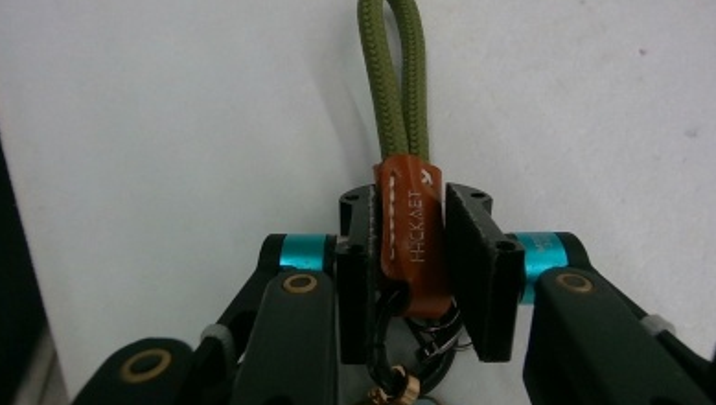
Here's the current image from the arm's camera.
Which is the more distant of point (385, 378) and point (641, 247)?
Point (641, 247)

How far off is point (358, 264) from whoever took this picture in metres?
0.071 m

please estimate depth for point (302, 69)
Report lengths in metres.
0.131 m

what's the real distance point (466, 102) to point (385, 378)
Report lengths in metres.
0.087 m

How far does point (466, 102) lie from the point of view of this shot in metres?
0.126 m

